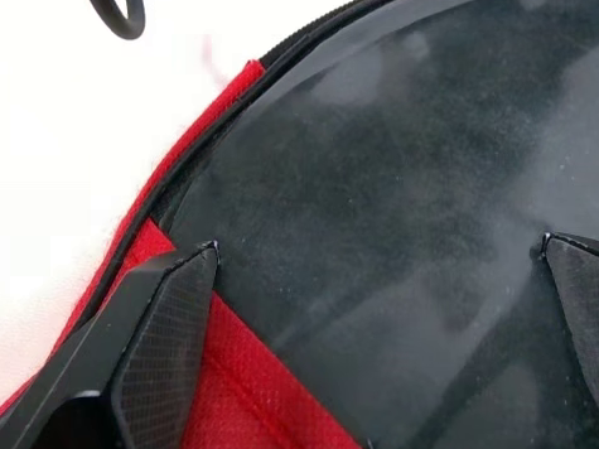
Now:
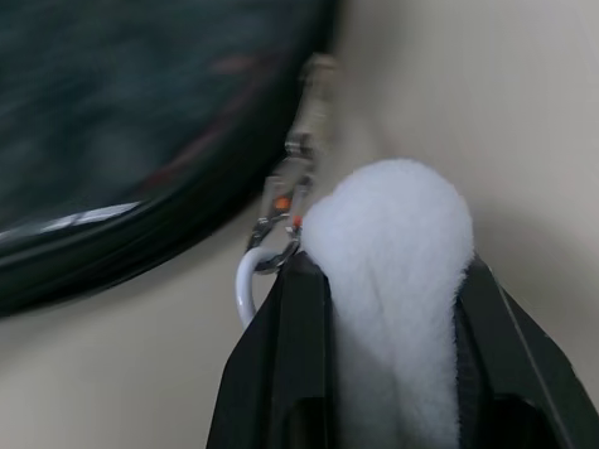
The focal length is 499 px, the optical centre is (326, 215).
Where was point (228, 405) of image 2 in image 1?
on the gripper
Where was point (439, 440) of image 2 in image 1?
out of view
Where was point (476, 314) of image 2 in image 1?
on the gripper
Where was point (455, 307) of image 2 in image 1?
on the gripper
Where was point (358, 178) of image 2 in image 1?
out of view
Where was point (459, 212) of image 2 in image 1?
out of view
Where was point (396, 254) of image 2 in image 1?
out of view
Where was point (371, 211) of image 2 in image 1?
out of view
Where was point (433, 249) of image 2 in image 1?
out of view
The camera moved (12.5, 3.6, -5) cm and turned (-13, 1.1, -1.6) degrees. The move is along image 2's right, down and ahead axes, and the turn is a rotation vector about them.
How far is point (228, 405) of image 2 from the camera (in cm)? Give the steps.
In image 1: it moves with the camera, so can't triangulate
Depth: about 5.9 cm
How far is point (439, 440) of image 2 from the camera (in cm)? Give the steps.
In image 1: out of view, so can't triangulate
Depth: about 6.6 cm
